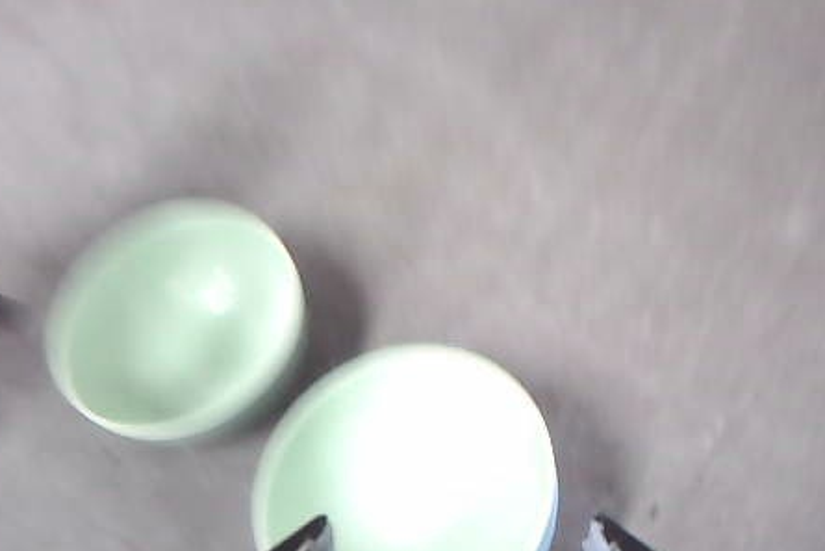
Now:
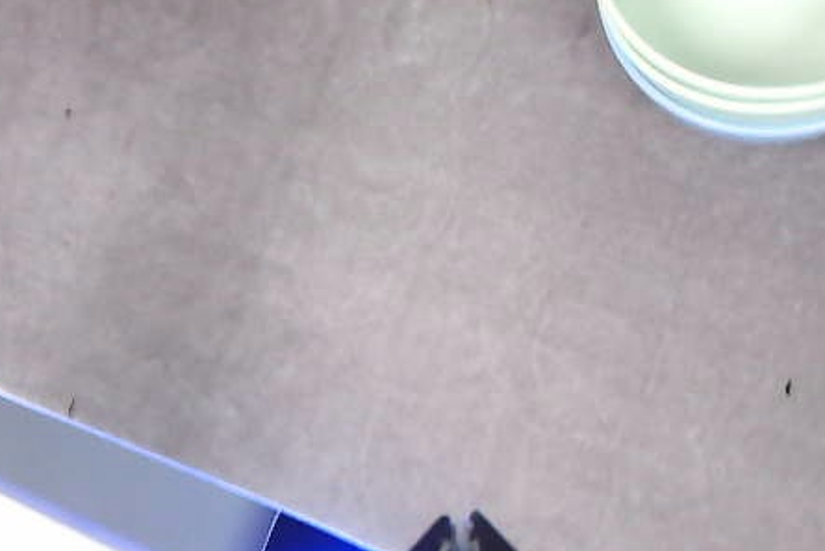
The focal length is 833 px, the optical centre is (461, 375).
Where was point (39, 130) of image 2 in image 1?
[80, 461]
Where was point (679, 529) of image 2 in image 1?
out of view
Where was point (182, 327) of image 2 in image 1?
out of view
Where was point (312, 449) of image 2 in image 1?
out of view
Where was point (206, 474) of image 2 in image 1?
out of view
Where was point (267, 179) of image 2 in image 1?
out of view
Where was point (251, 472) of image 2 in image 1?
out of view
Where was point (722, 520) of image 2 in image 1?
out of view
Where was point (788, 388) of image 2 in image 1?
out of view
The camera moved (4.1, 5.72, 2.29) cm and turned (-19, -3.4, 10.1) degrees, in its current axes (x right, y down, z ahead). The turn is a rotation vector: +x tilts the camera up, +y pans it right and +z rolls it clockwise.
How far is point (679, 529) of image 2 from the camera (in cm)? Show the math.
In image 1: out of view, so can't triangulate
Depth by eye: about 35.3 cm
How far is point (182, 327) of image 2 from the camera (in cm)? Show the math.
In image 1: out of view, so can't triangulate
Depth by eye: about 42.3 cm
